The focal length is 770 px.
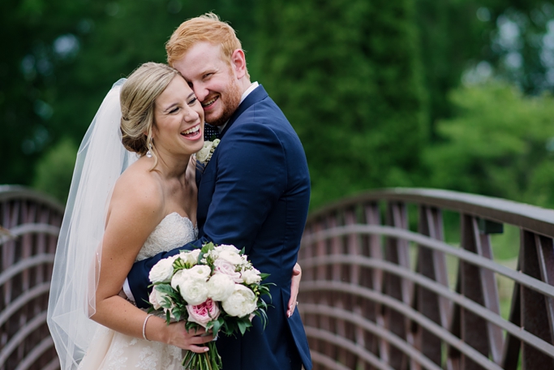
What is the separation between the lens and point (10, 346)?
13.4ft

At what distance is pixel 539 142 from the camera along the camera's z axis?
17.9 metres

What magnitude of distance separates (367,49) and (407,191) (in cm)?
1203

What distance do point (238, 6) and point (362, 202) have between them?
564 inches

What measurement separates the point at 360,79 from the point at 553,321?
11.4 metres

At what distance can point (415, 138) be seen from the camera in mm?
15294

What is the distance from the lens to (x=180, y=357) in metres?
2.61

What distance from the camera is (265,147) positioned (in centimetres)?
239

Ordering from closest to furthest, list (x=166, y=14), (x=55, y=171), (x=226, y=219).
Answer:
(x=226, y=219) → (x=55, y=171) → (x=166, y=14)

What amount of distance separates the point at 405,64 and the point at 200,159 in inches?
515

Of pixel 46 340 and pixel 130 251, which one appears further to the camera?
pixel 46 340

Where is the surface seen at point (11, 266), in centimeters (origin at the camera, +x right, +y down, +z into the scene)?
(-146, 45, 431)

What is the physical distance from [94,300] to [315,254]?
4643mm

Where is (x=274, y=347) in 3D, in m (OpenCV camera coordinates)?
(-0.01, 0.53, 2.54)

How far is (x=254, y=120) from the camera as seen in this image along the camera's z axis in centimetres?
243

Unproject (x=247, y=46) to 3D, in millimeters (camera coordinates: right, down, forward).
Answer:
(-684, -3243, 18022)

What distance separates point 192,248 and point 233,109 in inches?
21.5

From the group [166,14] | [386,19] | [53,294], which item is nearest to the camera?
[53,294]

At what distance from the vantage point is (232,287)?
7.12ft

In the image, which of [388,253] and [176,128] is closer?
[176,128]

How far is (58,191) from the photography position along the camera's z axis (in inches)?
499

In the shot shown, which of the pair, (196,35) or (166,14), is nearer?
(196,35)

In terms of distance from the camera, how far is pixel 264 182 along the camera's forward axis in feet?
7.75
